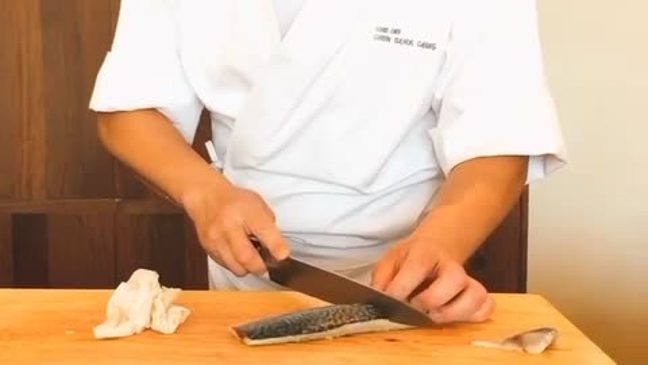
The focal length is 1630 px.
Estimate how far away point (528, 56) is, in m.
2.06
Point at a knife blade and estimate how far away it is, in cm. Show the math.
Location: (336, 288)
Edge pixels: (250, 239), (432, 323)
Apparent size = sqrt((432 - 250)**2 + (323 - 239)**2) = 200 px
Actual size ~ 22.0 cm
Distance = focal length * actual size / apparent size = 1630 * 22.0 / 200 = 179.3 cm
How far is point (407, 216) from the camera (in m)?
2.15
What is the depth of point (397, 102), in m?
2.09
